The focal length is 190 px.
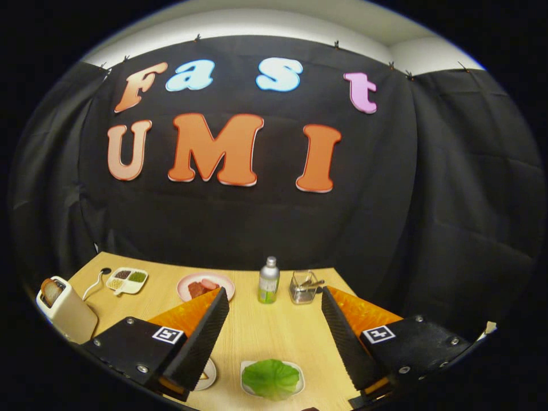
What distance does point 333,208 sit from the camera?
2.423ft

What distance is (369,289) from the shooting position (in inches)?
33.80

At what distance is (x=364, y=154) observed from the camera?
69.6 centimetres

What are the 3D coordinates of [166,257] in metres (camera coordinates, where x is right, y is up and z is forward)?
(-0.514, -0.278, 0.753)

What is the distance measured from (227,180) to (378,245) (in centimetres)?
77.5

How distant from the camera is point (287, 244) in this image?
76.2cm

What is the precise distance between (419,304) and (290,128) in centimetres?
103.8

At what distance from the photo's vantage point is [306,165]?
0.694 meters

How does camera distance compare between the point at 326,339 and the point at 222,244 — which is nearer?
the point at 326,339

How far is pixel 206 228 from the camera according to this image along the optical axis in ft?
2.384

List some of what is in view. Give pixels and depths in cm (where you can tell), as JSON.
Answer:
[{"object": "small bottle", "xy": [269, 279], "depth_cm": 46.0}, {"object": "small white plate", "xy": [209, 372]}, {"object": "small white tray", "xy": [299, 386]}, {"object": "divided white dish", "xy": [127, 279], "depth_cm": 44.9}, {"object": "white toaster", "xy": [68, 311]}, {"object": "pink plate", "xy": [218, 281], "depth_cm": 56.7}]

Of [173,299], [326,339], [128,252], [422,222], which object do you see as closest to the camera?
[326,339]

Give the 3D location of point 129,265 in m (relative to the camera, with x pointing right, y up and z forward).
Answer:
(-0.589, -0.268, 0.556)

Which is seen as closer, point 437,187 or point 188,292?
point 188,292

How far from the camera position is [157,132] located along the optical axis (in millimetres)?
614

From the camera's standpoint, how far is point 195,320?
0.083 meters

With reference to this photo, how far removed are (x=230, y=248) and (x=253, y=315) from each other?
376 mm

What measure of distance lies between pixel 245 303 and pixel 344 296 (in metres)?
0.462
